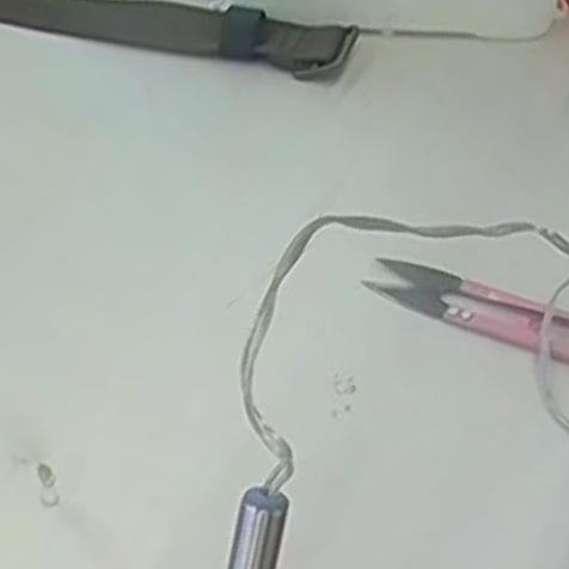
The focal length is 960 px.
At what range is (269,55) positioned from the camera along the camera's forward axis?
0.493 metres

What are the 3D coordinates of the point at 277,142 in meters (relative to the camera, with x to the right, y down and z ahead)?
(-0.003, -0.069, 0.469)

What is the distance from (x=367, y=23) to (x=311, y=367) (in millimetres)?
251

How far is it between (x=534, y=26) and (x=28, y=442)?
36.6 cm

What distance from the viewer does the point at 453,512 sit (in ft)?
1.005

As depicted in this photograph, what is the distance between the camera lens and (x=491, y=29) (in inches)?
20.76

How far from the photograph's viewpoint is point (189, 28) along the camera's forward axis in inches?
19.96

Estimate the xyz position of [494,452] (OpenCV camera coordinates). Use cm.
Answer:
(7.2, 5.8, 32.4)

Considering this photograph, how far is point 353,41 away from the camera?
501 mm

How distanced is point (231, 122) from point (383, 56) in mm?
98

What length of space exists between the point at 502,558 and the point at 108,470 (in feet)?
0.424

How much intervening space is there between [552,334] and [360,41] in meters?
0.219

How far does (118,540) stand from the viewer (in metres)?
0.293

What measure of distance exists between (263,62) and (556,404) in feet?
0.802

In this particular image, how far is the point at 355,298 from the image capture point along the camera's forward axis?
0.375 metres

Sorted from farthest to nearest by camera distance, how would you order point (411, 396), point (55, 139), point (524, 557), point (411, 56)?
point (411, 56)
point (55, 139)
point (411, 396)
point (524, 557)

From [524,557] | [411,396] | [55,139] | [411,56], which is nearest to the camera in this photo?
[524,557]

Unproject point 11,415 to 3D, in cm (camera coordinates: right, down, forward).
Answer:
(-9.4, 4.5, 33.4)

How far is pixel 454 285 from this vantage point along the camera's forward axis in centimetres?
37.8

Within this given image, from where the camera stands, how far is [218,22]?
0.506 meters

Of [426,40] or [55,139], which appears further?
[426,40]

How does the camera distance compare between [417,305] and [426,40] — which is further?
[426,40]

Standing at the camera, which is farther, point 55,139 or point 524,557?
point 55,139
